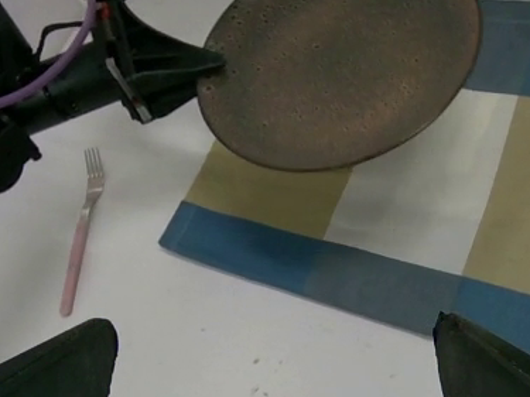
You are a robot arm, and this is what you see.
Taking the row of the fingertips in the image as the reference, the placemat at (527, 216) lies above it.
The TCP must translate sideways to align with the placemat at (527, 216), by 209 millimeters to the right.
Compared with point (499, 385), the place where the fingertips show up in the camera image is higher.
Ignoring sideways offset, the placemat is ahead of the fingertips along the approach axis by 253 millimeters.
